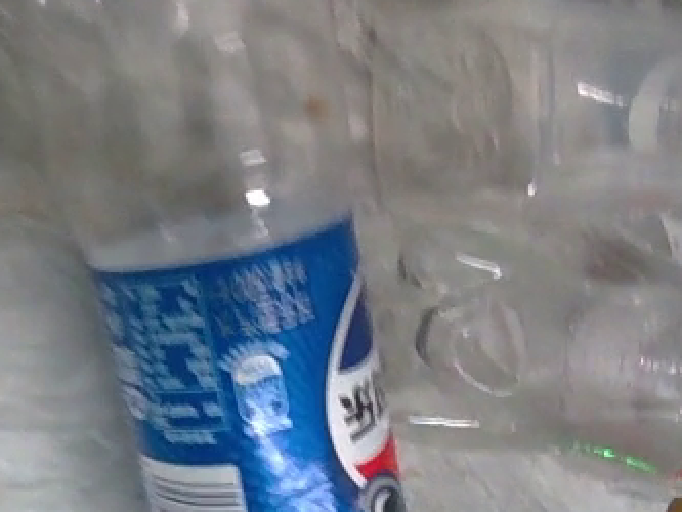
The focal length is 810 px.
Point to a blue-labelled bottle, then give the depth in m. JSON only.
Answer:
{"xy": [263, 459], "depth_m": 0.151}

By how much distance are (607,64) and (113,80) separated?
13.4 centimetres

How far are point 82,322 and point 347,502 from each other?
0.07 m

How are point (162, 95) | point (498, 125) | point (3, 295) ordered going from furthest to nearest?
point (498, 125) > point (162, 95) > point (3, 295)

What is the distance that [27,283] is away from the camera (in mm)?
177

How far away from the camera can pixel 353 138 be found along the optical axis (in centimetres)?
23.3

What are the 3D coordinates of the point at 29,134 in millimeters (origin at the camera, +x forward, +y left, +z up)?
(176, 70, 28)

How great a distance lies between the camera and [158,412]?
0.15 meters

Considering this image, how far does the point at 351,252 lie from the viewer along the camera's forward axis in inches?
6.57

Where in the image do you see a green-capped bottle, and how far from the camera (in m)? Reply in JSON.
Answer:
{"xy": [574, 121], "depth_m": 0.228}

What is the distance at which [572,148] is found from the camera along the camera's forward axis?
23.3 centimetres

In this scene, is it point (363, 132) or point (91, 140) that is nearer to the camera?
point (91, 140)

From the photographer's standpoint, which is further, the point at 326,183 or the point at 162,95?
the point at 326,183

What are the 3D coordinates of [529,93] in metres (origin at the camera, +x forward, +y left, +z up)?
(0.215, -0.049, 0.043)

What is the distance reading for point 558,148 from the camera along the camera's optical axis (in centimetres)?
22.9

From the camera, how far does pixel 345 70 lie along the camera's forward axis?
0.754ft

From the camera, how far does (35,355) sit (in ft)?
0.59

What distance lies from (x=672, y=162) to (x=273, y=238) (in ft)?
0.52

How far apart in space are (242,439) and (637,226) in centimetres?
22.2
